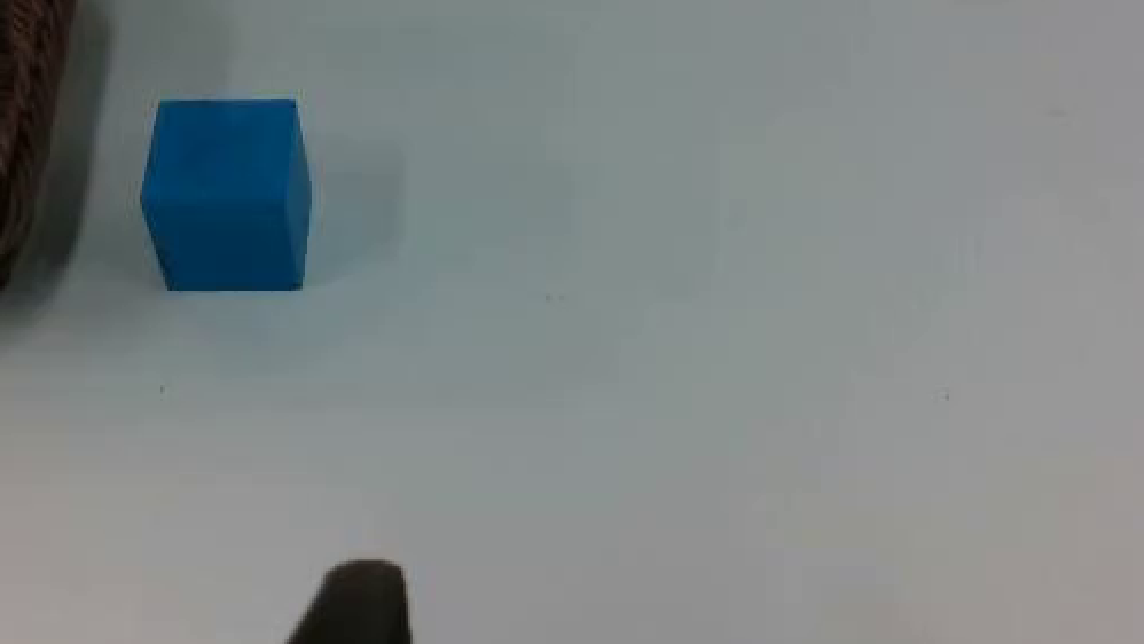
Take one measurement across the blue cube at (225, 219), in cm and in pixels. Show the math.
Physical span ≈ 6.8 cm
Edges: (225, 99), (225, 289)
Apparent span = 289 − 99 = 190 px
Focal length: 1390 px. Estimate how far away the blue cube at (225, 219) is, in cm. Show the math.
Depth = focal length × physical span ÷ apparent span = 1390 × 6.8 ÷ 190 = 49.7 cm
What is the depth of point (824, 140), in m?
0.54
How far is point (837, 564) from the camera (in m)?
0.43
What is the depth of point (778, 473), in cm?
44.9
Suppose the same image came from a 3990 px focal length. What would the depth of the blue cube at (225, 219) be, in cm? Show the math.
Depth = focal length × physical span ÷ apparent span = 3990 × 6.8 ÷ 190 = 142.8 cm
